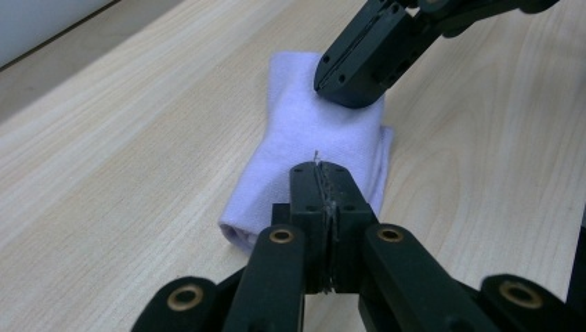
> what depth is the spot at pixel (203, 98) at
16.0 cm
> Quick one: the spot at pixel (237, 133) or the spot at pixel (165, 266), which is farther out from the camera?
the spot at pixel (237, 133)
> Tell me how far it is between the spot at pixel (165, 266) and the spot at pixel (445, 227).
12.0 cm
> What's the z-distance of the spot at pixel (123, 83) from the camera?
16.1 cm
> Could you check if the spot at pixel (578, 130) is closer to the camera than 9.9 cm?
no
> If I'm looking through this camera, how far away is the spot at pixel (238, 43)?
18.4 cm
